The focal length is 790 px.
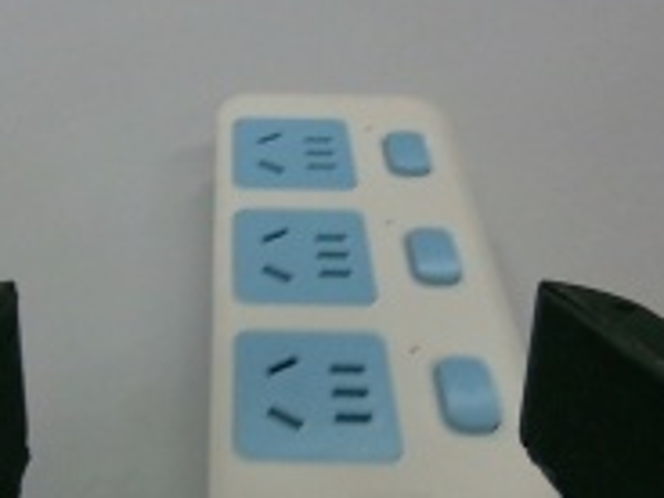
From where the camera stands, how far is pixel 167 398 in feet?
0.648

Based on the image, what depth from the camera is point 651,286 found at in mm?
251

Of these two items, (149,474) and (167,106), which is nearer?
(149,474)

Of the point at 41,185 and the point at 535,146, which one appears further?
the point at 535,146

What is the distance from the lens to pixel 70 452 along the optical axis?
7.17 inches

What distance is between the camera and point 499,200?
273 millimetres

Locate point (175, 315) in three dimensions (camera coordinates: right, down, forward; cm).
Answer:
(-4.5, 1.9, 21.8)

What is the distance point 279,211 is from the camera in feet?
0.687

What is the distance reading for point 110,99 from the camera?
0.953 ft

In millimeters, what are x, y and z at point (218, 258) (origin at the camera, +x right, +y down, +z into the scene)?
(-29, 2, 194)

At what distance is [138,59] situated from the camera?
1.023 feet

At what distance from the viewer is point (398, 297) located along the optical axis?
19.6 cm

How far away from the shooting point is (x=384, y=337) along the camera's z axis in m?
0.187

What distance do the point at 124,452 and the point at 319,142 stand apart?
4.15 inches

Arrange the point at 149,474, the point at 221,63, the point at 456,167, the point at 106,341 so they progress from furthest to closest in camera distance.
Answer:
the point at 221,63 > the point at 456,167 > the point at 106,341 > the point at 149,474

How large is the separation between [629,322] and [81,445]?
13.7 cm

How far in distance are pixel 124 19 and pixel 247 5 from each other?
5.6 centimetres

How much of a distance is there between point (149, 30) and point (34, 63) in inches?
2.07

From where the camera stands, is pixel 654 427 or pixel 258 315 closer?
pixel 654 427

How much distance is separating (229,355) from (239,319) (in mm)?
11

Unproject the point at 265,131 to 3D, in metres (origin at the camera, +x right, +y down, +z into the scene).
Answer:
(-0.021, -0.035, 0.235)

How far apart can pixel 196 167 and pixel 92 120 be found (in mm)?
47

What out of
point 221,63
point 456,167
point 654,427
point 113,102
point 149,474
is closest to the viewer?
point 654,427
